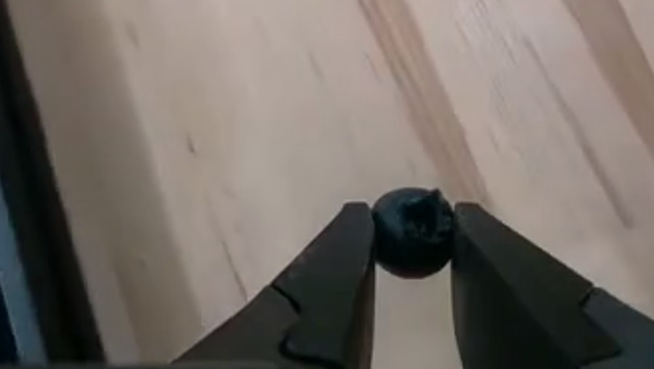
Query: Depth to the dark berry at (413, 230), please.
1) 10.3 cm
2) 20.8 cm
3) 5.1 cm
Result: 1
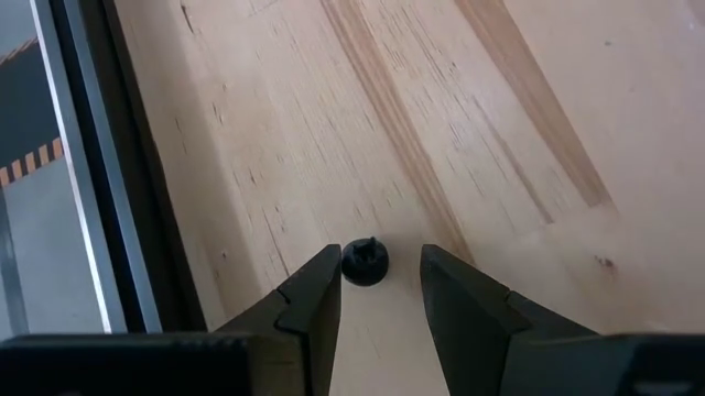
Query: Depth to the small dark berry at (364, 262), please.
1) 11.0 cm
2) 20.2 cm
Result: 1
